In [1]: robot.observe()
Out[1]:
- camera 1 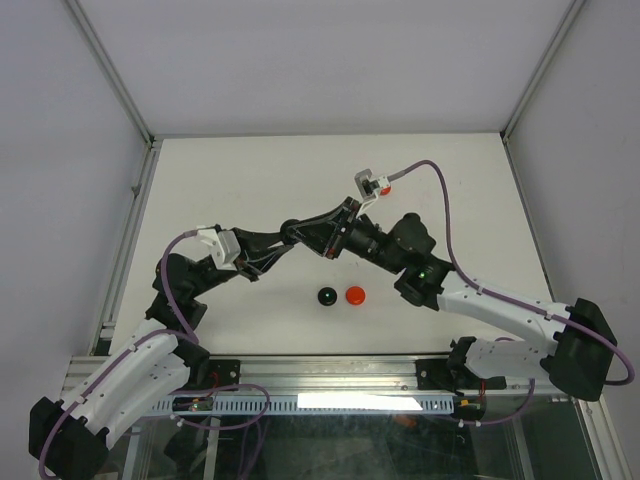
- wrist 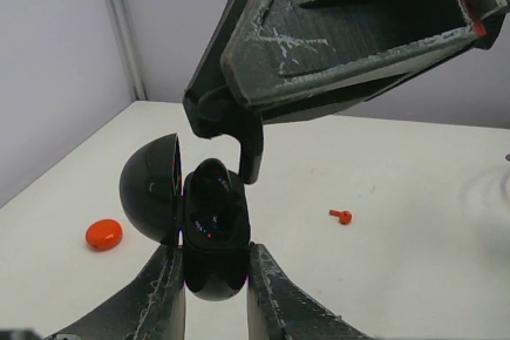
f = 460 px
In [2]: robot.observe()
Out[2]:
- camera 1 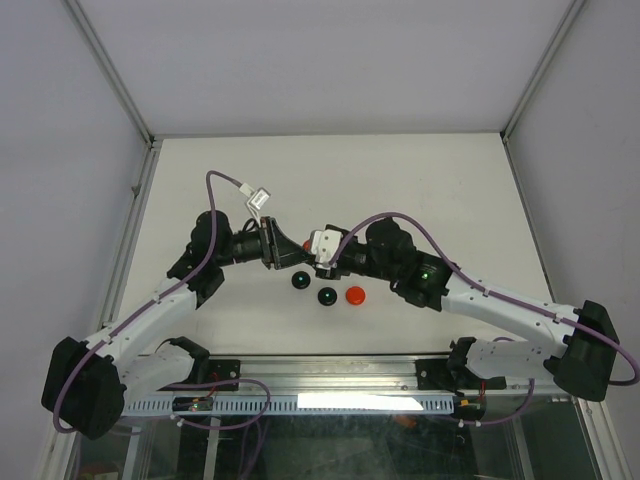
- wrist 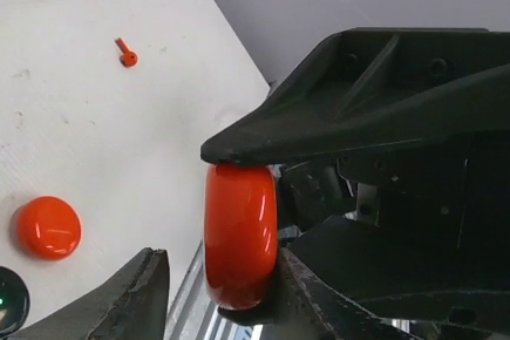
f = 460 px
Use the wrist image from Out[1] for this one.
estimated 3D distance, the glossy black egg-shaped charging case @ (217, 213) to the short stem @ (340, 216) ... 47.4 cm.
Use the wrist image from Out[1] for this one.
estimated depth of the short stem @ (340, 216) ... 58.1 cm.
